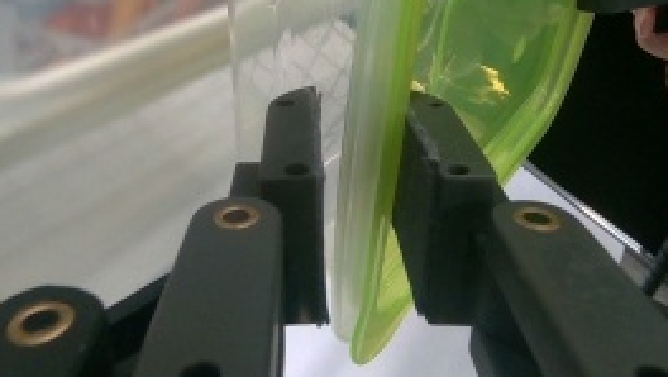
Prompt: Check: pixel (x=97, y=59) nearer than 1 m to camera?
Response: yes

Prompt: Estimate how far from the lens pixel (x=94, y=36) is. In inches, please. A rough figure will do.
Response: ~18 in

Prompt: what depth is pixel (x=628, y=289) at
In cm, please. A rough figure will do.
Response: ~7 cm

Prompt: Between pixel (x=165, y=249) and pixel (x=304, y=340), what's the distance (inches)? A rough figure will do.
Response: ~4 in

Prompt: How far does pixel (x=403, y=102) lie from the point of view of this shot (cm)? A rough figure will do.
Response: ~10 cm

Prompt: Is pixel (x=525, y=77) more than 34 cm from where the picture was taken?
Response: no

